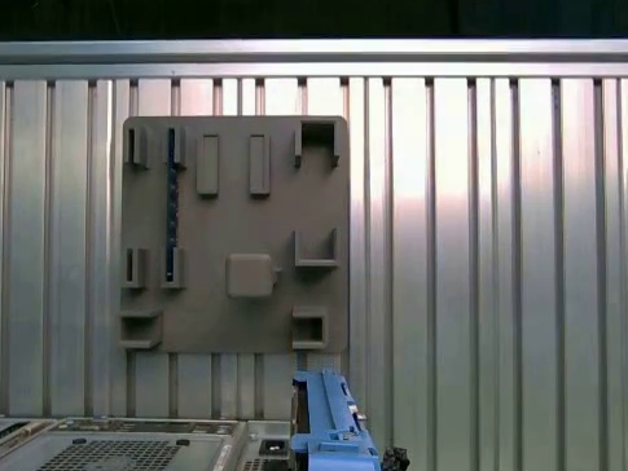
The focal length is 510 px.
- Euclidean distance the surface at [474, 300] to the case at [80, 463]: 0.350 m
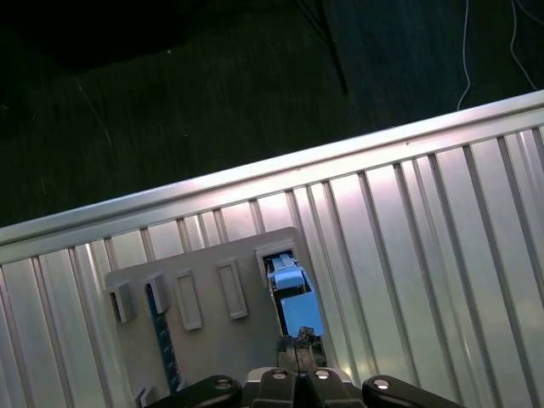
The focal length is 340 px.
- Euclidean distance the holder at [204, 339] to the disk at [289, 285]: 0.189 m
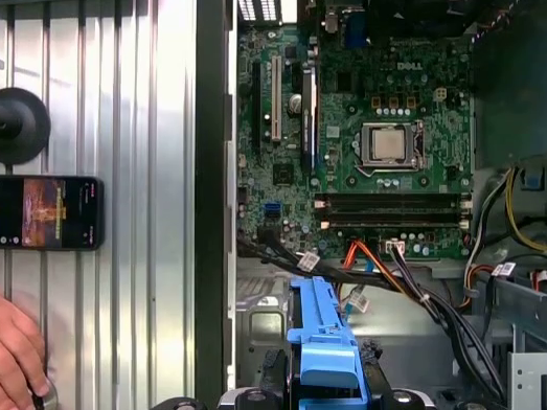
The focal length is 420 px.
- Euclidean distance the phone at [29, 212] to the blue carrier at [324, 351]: 0.427 m
